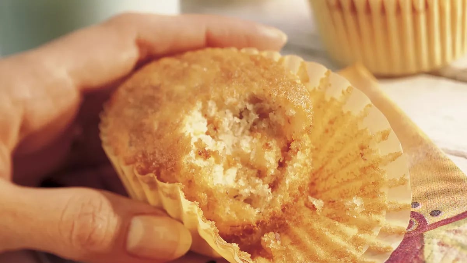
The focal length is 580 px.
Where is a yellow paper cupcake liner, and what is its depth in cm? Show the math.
Pixel: (334, 177)
Edge pixels: (130, 196), (406, 168)
Size in pixels = sqrt((406 - 130)^2 + (196 - 168)^2) = 277 px
True size ≈ 8.5 cm
Depth = focal length * true size / size in pixels = 580 * 8.5 / 277 = 17.8 cm
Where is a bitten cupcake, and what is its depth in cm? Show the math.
Pixel: (259, 156)
Edge pixels: (107, 105), (409, 210)
Size in pixels = sqrt((409 - 107)^2 + (210 - 105)^2) = 320 px
True size ≈ 9.8 cm
Depth = focal length * true size / size in pixels = 580 * 9.8 / 320 = 17.8 cm
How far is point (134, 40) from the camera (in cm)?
23.0
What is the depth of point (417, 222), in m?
0.17
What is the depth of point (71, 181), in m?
0.24
